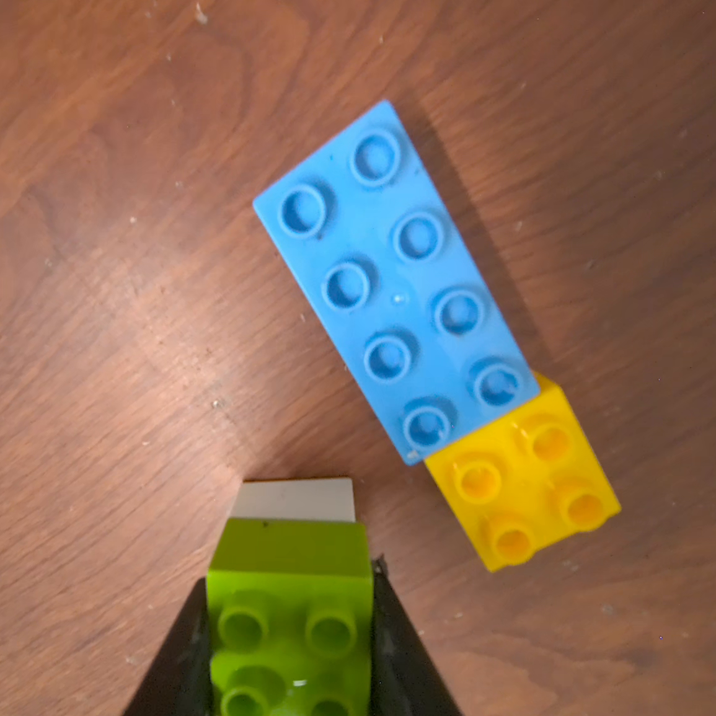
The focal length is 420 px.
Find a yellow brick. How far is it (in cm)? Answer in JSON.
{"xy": [523, 483], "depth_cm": 8.9}
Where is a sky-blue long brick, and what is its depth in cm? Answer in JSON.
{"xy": [397, 276], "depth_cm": 8.2}
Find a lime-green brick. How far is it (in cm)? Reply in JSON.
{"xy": [287, 619], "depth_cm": 7.9}
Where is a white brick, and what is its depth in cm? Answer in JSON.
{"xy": [296, 497], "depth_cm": 10.5}
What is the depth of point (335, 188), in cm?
7.9
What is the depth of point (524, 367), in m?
0.084
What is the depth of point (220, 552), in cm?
8.5
